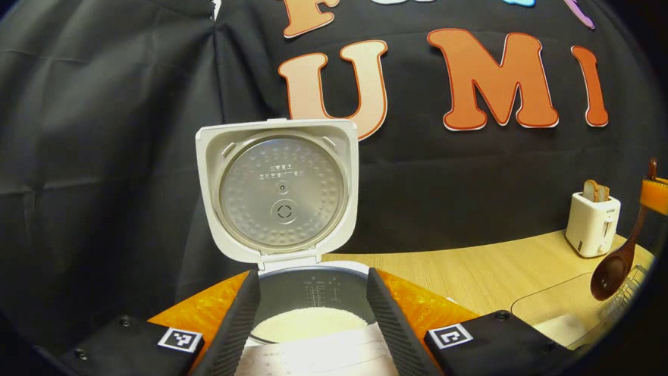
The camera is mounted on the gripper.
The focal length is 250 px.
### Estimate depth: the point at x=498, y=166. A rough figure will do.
The depth is 0.56 m.

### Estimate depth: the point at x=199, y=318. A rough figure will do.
The depth is 0.08 m.

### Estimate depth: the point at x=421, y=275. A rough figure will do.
The depth is 0.58 m.

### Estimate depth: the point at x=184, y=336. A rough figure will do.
The depth is 0.06 m.

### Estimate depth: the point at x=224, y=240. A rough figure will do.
The depth is 0.34 m.

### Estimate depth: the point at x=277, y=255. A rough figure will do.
The depth is 0.38 m.

